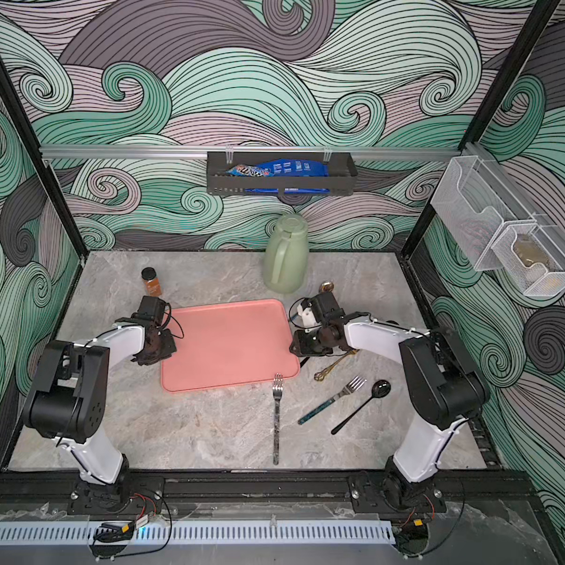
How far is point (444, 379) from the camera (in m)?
0.500
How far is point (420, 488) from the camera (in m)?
0.640
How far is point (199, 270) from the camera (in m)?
1.192
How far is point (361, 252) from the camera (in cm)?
125.9
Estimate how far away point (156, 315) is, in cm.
80.5
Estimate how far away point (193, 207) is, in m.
1.150
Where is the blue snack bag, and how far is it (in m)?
(278, 167), 0.943 m
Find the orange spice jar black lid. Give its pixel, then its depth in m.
(149, 273), 1.040 m
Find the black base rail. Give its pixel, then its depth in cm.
(185, 495), 75.9 cm
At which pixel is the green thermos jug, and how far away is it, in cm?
(286, 252), 94.9 cm
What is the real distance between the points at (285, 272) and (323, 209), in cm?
29.8
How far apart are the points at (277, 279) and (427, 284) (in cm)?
56.2
